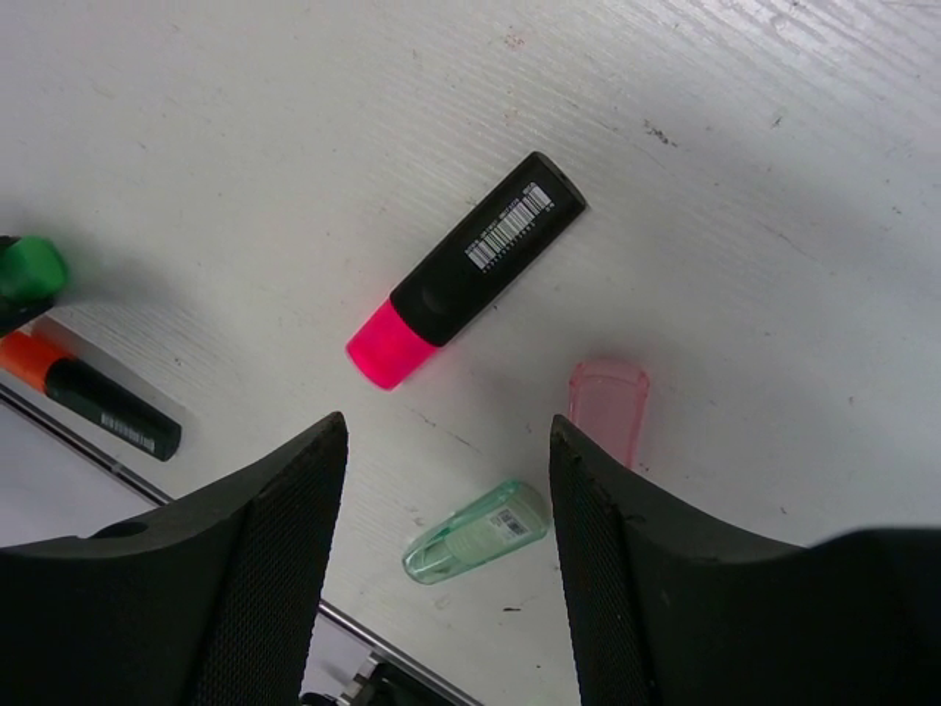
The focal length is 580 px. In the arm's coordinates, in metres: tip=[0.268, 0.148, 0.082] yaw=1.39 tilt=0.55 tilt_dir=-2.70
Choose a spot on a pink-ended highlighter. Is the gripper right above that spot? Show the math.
Pink-ended highlighter: pixel (463, 272)
Spot straight below the gripper: (520, 326)
Gap right in the image ≈ -0.016 m
Gap up in the image ≈ 0.023 m
Image right, in the arm's axes = (cos(yaw), sin(yaw)) = (cos(1.39), sin(1.39)) = (0.180, 0.984)
Image up, in the arm's axes = (-sin(yaw), cos(yaw)) = (-0.984, 0.180)
Move = gap right * image right + gap up * image up = -0.016 * (0.180, 0.984) + 0.023 * (-0.984, 0.180) = (-0.026, -0.012) m
New position = tip + move = (0.268, 0.148) + (-0.026, -0.012) = (0.242, 0.136) m
Length of the move = sqrt((-0.026)^2 + (-0.012)^2) = 0.029 m
Lined up (within 0.02 m)? 0.029 >= 0.02, so no
